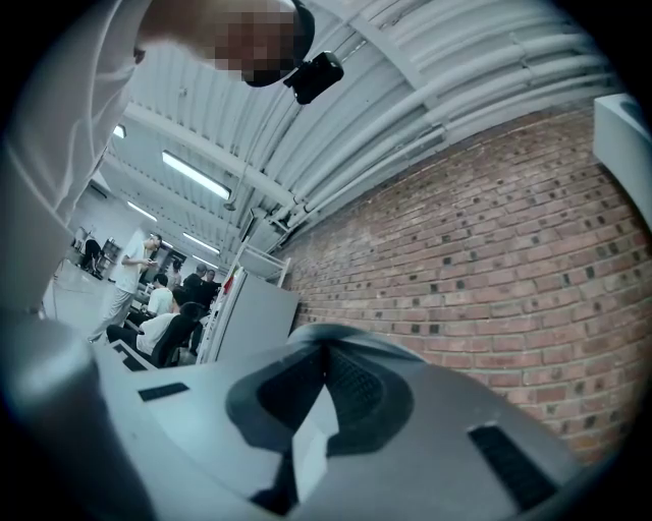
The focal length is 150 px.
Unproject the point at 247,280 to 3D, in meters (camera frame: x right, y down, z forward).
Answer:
(-0.588, 0.140, 1.065)

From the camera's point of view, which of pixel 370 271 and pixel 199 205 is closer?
pixel 370 271

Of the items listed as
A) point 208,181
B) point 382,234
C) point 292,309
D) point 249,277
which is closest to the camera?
point 382,234

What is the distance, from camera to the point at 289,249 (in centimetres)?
239.1

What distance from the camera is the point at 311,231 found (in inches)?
80.12

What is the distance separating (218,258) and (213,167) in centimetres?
401.7

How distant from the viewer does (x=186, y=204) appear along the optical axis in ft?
8.910

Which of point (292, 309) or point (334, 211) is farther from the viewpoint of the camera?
point (334, 211)

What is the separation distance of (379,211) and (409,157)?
0.611m

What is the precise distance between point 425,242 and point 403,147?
0.858 m

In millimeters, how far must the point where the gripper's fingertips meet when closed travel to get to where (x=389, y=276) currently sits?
785

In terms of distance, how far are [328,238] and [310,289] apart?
0.549 metres

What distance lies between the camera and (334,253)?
134.0cm

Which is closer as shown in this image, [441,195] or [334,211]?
[441,195]

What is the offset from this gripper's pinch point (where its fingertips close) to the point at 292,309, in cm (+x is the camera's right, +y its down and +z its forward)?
(-27.9, 36.3, 116.5)

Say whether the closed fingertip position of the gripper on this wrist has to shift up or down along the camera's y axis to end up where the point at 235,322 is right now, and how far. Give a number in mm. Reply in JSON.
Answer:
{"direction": "down", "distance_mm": 373}

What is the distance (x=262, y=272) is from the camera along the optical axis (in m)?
2.110

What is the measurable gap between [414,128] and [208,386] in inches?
56.51

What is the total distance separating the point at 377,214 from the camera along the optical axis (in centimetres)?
112.9

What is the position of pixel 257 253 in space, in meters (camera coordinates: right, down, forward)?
(-0.818, -0.091, 1.732)

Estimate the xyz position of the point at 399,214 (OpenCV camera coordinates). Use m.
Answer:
(0.491, -0.317, 0.945)

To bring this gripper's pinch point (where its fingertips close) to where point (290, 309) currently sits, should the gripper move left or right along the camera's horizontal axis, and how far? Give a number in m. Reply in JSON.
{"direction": "left", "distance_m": 0.293}

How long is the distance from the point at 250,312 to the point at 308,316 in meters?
0.454

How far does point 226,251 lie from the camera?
465.8cm

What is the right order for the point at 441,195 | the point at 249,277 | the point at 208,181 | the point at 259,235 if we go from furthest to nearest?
the point at 259,235
the point at 208,181
the point at 249,277
the point at 441,195

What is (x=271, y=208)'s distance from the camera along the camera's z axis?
2.521m

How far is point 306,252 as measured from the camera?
184.0 cm
